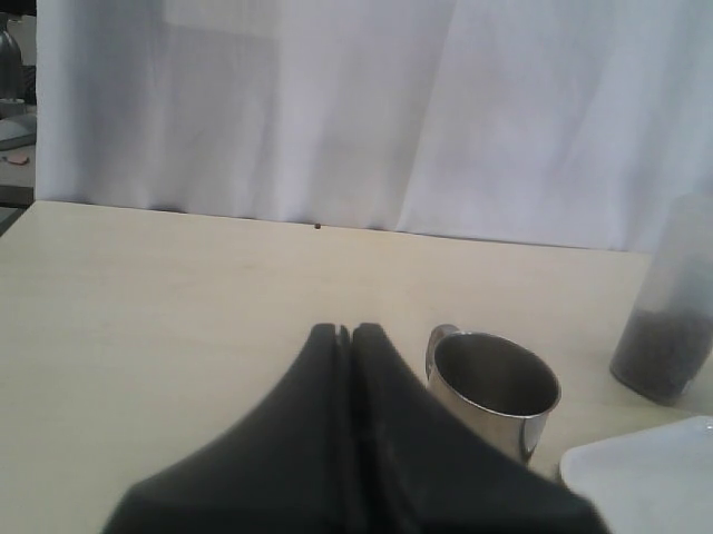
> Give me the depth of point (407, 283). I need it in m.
0.609 m
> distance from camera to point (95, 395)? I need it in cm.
39.3 cm
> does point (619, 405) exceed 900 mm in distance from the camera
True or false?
False
